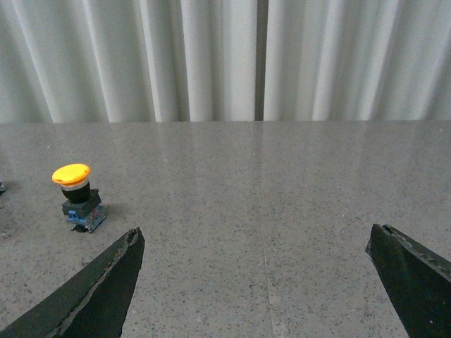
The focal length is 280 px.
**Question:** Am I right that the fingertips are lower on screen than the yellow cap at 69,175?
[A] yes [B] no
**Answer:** [A]

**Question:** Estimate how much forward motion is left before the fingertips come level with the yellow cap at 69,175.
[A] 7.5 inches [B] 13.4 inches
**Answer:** [A]

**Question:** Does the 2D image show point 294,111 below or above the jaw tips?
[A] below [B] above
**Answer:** [B]

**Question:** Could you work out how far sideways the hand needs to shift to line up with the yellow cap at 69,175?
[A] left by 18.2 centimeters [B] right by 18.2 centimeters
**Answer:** [A]

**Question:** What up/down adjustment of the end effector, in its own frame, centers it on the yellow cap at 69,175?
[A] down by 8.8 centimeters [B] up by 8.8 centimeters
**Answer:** [A]

